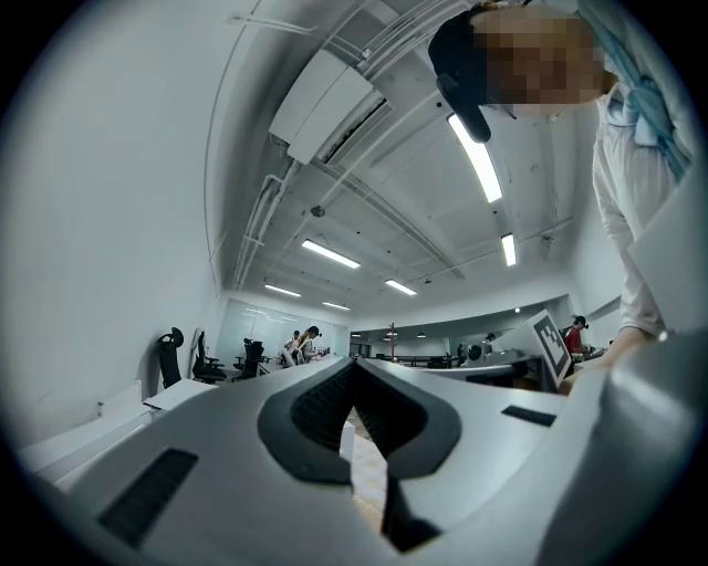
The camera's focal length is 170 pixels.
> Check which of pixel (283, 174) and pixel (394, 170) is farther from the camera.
pixel (394, 170)
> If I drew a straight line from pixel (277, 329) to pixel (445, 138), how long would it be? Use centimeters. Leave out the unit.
576
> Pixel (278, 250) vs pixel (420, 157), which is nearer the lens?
pixel (420, 157)
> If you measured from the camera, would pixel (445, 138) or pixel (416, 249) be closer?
pixel (445, 138)
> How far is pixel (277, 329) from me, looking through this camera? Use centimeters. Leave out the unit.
467
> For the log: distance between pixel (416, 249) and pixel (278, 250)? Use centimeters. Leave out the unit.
369
